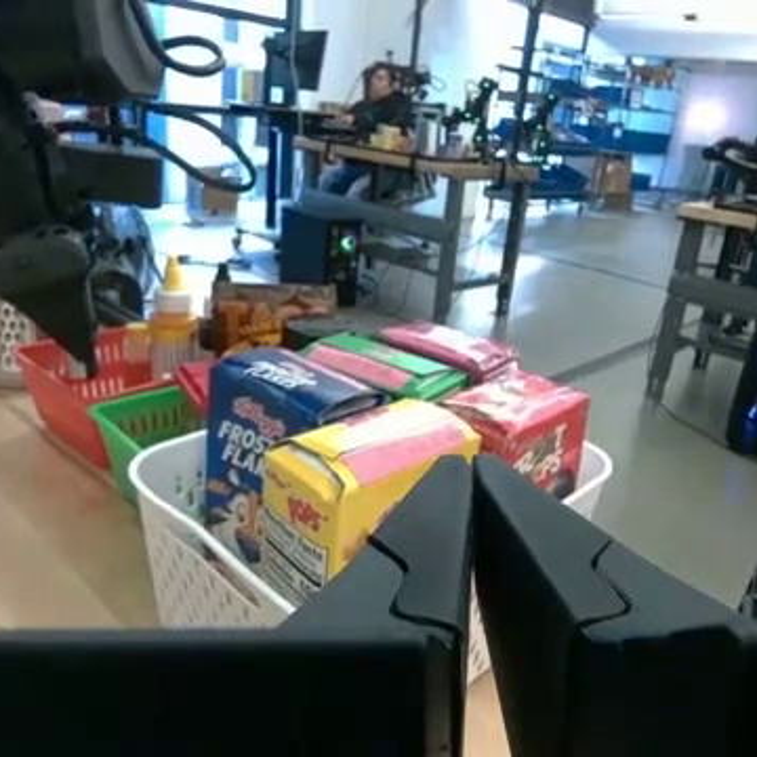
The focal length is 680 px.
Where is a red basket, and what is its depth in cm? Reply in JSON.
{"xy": [66, 396], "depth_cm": 43.0}
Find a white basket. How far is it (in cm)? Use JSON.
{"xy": [215, 596], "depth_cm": 25.4}
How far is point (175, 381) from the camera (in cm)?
43.0
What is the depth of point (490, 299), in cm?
303.5
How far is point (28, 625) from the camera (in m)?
0.31
